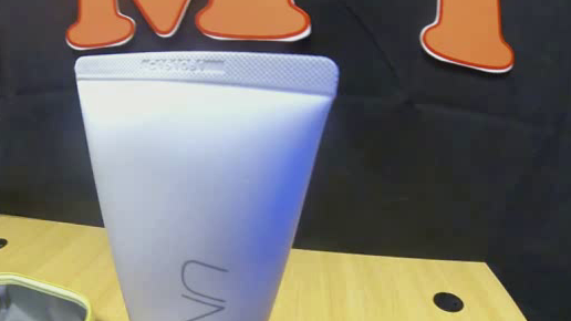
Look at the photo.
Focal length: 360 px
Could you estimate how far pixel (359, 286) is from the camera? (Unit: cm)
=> 51.0
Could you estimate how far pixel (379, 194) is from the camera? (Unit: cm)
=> 55.3
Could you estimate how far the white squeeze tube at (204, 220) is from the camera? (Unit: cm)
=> 6.3
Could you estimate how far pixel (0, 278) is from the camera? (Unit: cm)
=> 31.6
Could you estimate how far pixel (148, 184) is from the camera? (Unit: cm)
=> 6.0
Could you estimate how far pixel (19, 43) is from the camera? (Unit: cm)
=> 45.5
